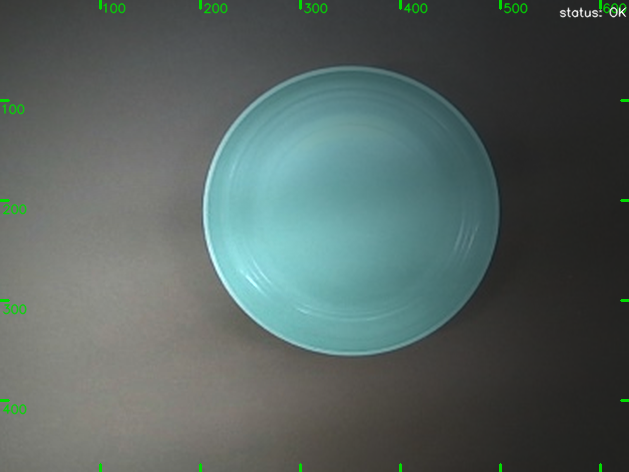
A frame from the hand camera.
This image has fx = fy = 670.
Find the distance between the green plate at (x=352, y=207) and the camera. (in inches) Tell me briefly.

About 18.3 inches.

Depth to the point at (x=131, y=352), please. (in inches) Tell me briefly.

Maybe 19.8 inches.

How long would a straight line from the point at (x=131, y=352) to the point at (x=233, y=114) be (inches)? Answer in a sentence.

The distance is about 7.6 inches.

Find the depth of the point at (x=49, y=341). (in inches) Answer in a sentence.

Its depth is about 19.8 inches.

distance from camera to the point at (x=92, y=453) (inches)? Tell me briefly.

Around 20.6 inches.

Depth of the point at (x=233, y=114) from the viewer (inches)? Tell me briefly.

18.0 inches, roughly.

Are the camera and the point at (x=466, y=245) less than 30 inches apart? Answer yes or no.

Yes.

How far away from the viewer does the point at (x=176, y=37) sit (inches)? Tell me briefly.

17.6 inches.

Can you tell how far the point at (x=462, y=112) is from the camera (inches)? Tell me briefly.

Roughly 17.7 inches.

